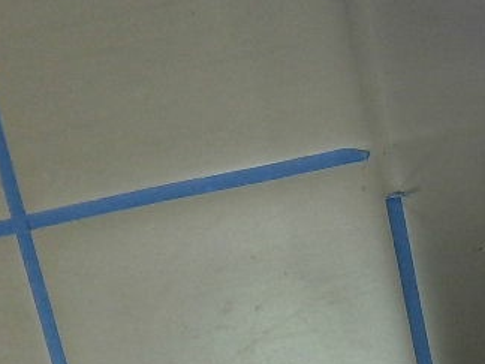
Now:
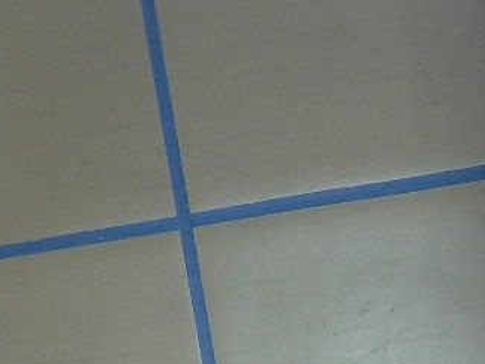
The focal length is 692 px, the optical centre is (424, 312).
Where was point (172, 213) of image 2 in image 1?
[6, 215]
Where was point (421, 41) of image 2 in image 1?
[264, 18]
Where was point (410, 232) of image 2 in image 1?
[269, 225]
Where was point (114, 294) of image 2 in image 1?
out of view
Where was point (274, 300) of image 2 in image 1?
[128, 304]
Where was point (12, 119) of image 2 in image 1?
out of view
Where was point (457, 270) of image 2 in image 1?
[321, 262]
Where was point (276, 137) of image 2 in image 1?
[114, 128]
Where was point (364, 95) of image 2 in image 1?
[207, 78]
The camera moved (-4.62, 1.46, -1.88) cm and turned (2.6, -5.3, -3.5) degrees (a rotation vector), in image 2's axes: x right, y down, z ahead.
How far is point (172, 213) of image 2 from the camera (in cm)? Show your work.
Same point in image 1: (6, 215)
Lens distortion: small
Corrected for the turn = (6, 215) rotated by (-2.6, 5.3, 3.5) degrees = (96, 229)
Disparity in x = 96 - 172 = -76 px
Pixels from centre = 96 - 424 = -328 px
Depth = (focal length * move right - pixels from centre * move ahead) / disparity = (692 * (-4.62) - (-328) * (-1.88)) / (-76) = (-3197.04 - 616.64) / (-76) = -3813.68 / (-76) = 50.2 cm
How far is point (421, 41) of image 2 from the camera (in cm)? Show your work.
Same point in image 1: (264, 18)
Lens distortion: small
Corrected for the turn = (264, 18) rotated by (-2.6, 5.3, 3.5) degrees = (349, 52)
Disparity in x = 349 - 421 = -72 px
Pixels from centre = 349 - 424 = -75 px
Depth = (focal length * move right - pixels from centre * move ahead) / disparity = (692 * (-4.62) - (-75) * (-1.88)) / (-72) = (-3197.04 - 141) / (-72) = -3338.04 / (-72) = 46.4 cm
